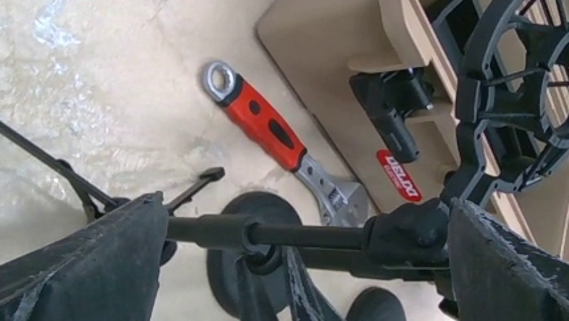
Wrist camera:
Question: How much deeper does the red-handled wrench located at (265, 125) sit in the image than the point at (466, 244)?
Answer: 38.2 centimetres.

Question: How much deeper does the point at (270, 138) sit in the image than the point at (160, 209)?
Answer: 36.6 centimetres.

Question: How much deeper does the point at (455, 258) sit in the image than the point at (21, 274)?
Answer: 3.9 centimetres.

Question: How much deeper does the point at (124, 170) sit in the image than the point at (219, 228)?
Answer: 11.7 centimetres.

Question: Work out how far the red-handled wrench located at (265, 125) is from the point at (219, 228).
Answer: 21.4 centimetres.

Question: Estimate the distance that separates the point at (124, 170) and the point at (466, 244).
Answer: 33.5 centimetres.

